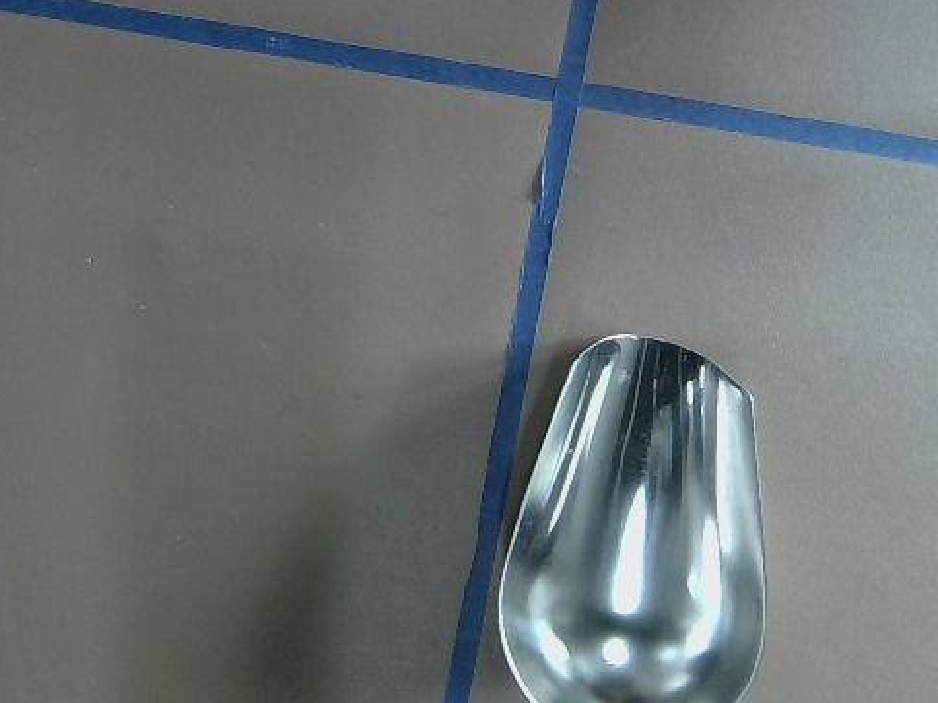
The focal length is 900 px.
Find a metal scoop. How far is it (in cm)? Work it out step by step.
Position in the image: (632, 587)
Opposite edges: (519, 520), (760, 520)
Apparent span = 760 - 519 = 241 px
True span ≈ 9.1 cm
Depth = focal length × true span / apparent span = 900 × 9.1 / 241 = 34.0 cm
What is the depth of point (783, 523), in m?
0.36
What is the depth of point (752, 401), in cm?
36.3
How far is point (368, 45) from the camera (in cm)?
36.9
